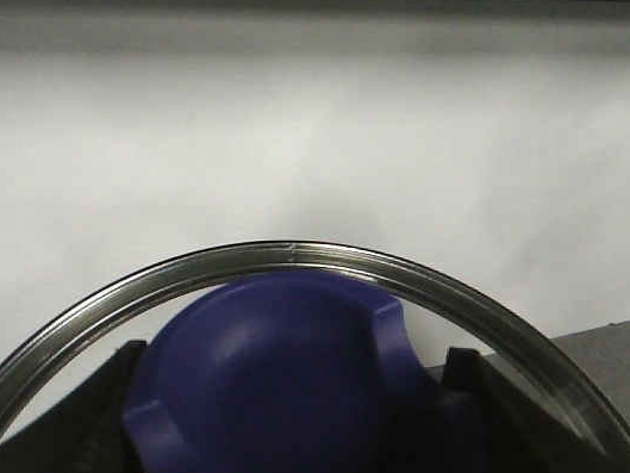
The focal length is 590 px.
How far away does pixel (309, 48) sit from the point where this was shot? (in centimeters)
27.7 centimeters.
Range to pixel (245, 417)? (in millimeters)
99 millimeters.
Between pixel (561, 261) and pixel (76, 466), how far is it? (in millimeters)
445 millimeters.
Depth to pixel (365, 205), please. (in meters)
0.350 meters.
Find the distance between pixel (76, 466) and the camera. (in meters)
0.076 meters.
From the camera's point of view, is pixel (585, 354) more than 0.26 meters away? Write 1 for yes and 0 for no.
1
